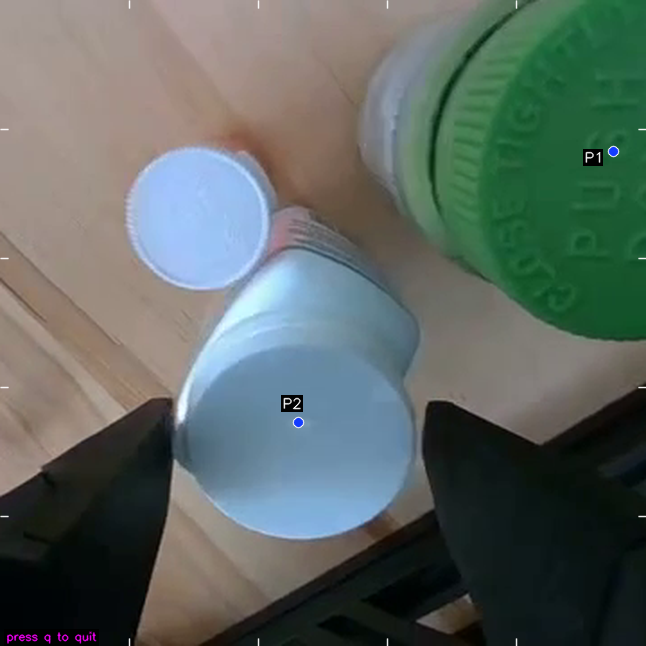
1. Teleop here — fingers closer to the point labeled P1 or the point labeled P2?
The point labeled P2 sits closer.
